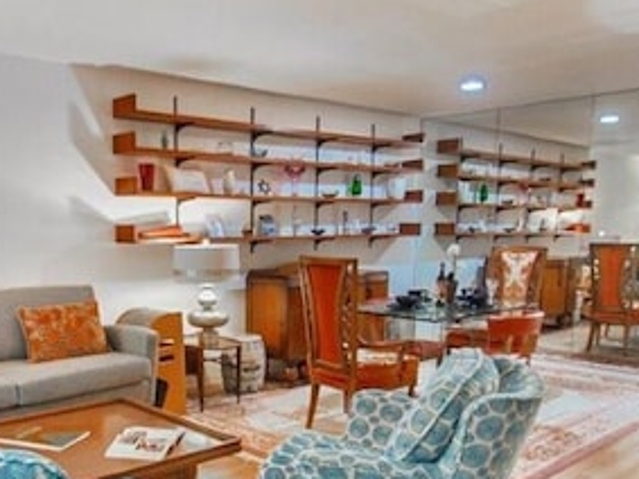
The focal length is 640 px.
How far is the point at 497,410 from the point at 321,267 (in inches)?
77.9

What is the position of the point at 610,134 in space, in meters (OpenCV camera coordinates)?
(2.52, -0.88, 6.35)

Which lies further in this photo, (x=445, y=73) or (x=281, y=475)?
(x=445, y=73)

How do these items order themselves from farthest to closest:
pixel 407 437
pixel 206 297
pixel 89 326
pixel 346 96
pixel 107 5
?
pixel 346 96, pixel 206 297, pixel 89 326, pixel 107 5, pixel 407 437

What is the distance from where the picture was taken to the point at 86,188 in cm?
458

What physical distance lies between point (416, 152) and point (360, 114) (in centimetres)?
86

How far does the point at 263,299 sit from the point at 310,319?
55.9 inches

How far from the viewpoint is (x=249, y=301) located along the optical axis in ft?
18.3

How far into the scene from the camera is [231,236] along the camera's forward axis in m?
5.34

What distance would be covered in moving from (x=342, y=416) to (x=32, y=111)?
299 cm

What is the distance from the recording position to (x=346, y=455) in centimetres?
223

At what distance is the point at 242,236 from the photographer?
5.35 metres

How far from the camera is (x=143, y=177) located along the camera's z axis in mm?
4639

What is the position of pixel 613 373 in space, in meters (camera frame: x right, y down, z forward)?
(2.48, 1.20, 5.89)

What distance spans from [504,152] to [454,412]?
5.59 metres

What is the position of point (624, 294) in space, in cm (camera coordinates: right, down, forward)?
(265, 54, 617)

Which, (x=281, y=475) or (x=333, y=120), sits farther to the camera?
(x=333, y=120)

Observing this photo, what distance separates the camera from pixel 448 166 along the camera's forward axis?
285 inches

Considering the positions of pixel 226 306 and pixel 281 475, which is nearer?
pixel 281 475

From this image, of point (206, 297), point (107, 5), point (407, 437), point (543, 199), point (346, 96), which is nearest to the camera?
point (407, 437)

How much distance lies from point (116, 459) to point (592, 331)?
17.4 ft

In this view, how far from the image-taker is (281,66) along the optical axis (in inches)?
184

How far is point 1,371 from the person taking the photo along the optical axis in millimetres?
3436
